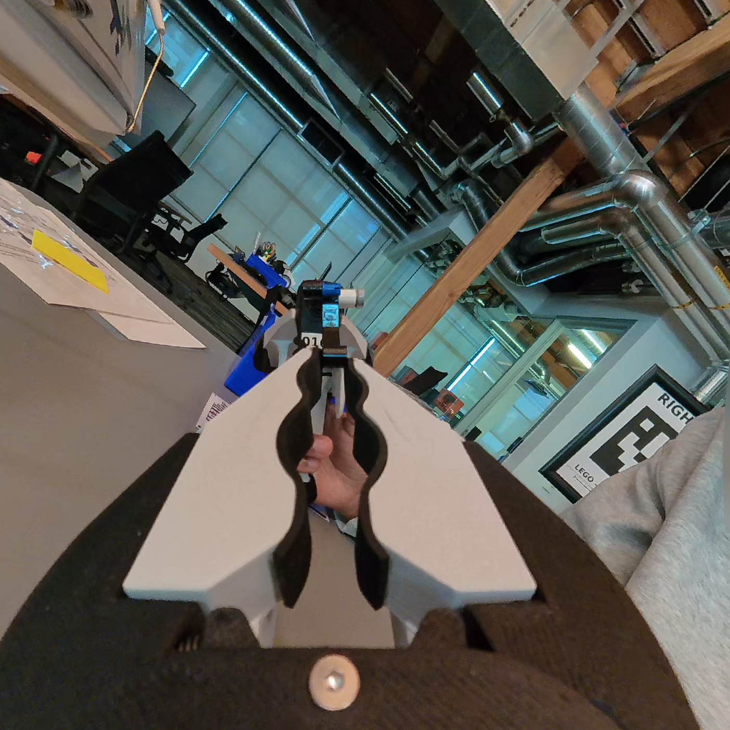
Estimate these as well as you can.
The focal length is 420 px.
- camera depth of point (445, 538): 7.1 centimeters.
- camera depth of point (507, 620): 5.9 centimeters.
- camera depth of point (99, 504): 18.0 centimeters.
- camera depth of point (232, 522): 7.1 centimeters.
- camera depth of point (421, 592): 6.5 centimeters.
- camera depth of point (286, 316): 24.7 centimeters.
